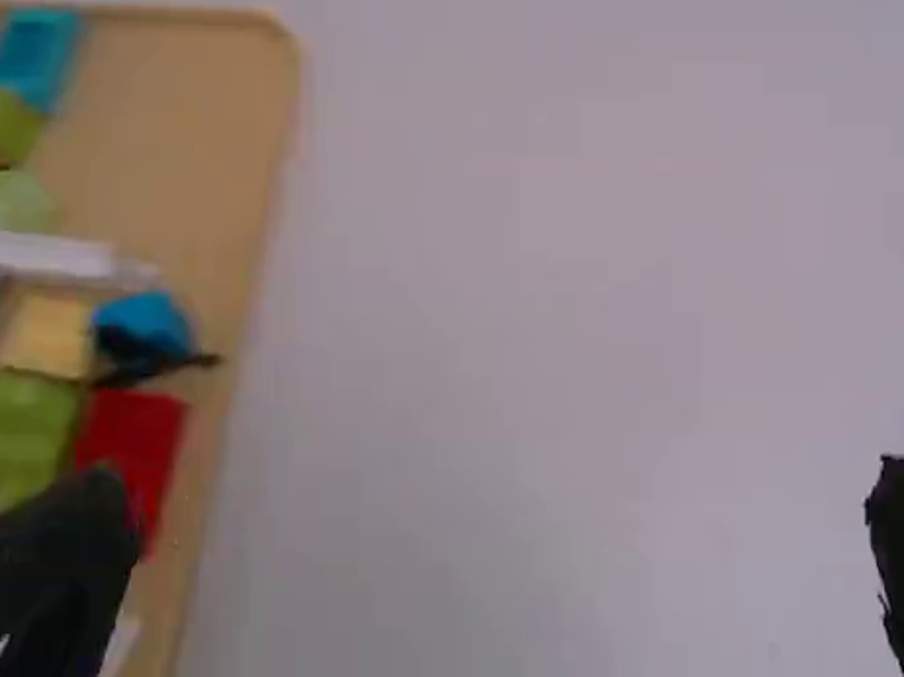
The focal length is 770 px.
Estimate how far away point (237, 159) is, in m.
0.384
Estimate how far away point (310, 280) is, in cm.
36.1
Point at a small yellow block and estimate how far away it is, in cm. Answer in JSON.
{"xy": [49, 333], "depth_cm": 33.3}
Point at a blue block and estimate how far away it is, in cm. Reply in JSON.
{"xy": [34, 51], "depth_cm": 39.3}
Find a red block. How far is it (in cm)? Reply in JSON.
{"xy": [128, 452], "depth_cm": 30.9}
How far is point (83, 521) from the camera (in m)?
0.084
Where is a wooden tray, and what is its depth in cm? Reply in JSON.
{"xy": [224, 124], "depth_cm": 39.3}
